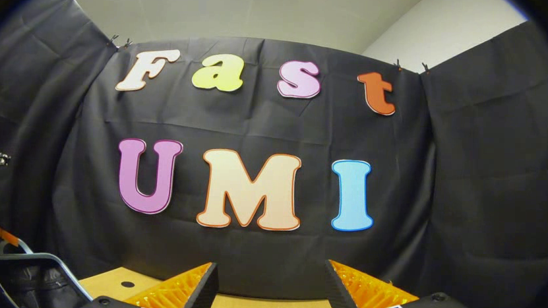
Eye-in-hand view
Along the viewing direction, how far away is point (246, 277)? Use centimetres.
Around 64.3 cm.
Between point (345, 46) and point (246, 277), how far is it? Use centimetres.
My estimate is 284.1 cm.
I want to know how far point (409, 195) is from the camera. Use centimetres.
Approximately 82.1 cm.
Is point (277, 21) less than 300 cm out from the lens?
yes
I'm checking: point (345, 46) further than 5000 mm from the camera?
no
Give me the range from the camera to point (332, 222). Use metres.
Depth: 0.739 m.
